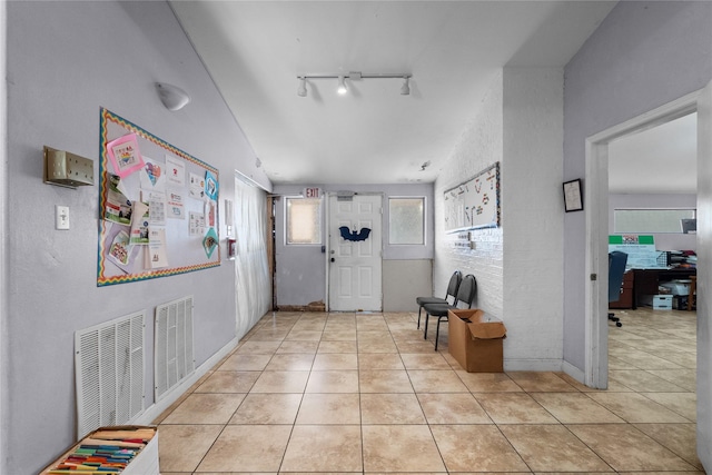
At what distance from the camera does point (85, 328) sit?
5.00ft

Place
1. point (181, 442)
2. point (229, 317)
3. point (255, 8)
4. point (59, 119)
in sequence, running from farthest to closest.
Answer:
point (229, 317)
point (255, 8)
point (181, 442)
point (59, 119)

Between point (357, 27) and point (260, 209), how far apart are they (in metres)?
3.03

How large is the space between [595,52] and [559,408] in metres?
2.63

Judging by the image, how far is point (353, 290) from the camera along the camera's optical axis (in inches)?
203

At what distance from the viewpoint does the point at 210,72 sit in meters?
2.81

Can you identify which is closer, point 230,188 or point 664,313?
point 230,188

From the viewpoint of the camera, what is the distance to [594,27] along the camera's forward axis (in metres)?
2.34

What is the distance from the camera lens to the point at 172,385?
2.25 meters

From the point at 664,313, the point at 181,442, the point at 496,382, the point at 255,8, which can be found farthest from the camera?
the point at 664,313

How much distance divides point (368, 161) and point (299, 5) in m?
2.39

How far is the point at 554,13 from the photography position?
2201mm

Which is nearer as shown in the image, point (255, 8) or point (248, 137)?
point (255, 8)

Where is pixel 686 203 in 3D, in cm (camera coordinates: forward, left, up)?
(578, -614, 64)

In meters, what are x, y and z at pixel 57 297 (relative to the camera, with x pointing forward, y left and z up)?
(1.38, 1.32, -0.27)

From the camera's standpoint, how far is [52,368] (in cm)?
135

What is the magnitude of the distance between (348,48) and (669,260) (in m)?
6.45

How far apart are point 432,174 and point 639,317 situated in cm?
374

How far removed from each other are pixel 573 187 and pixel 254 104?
3053 mm

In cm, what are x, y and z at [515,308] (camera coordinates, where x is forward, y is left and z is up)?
(275, -141, -63)

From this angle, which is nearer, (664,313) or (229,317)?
(229,317)

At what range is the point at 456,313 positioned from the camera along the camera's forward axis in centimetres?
325

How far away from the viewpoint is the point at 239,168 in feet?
11.7
